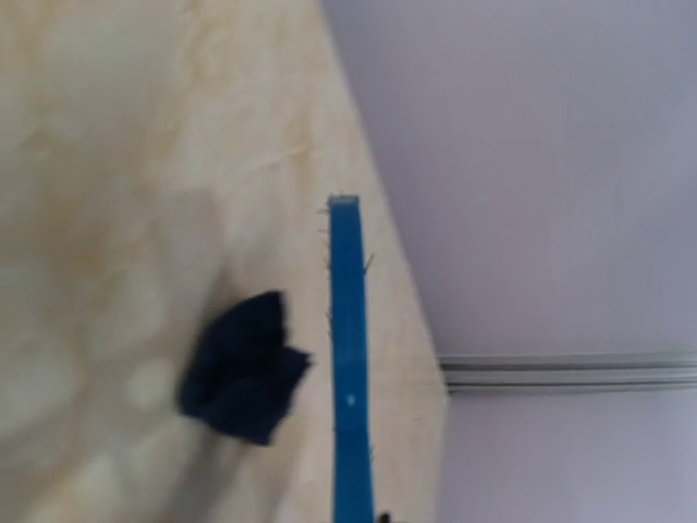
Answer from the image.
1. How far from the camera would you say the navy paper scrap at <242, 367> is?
approximately 19.3 centimetres
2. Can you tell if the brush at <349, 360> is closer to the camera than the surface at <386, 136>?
yes
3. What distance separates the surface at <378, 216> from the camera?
approximately 38.9 centimetres
